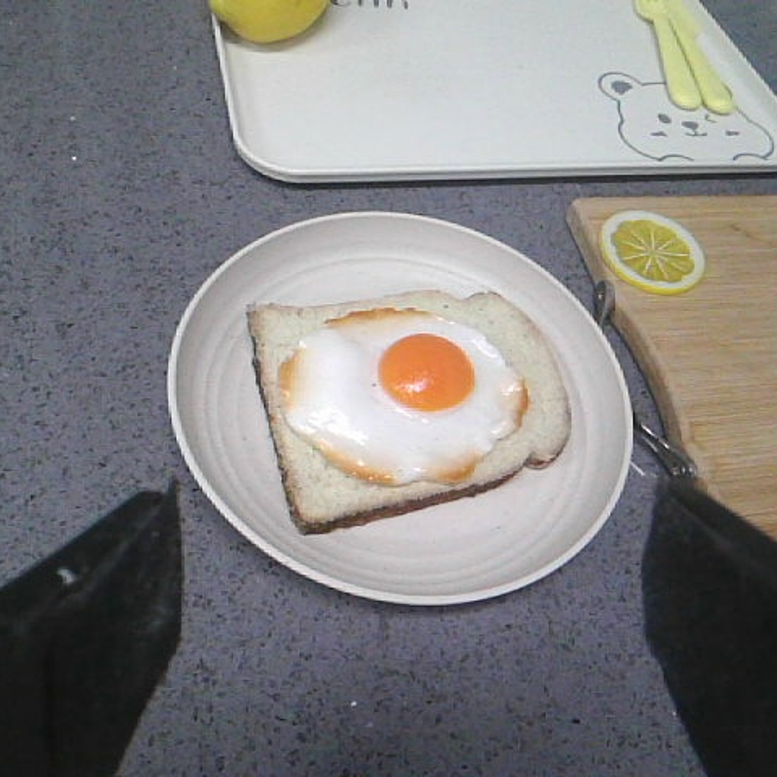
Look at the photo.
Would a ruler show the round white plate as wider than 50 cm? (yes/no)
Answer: No
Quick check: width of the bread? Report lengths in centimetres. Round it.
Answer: Approximately 13 cm
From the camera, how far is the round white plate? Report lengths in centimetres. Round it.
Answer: Approximately 32 cm
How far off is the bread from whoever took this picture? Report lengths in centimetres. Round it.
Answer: Approximately 31 cm
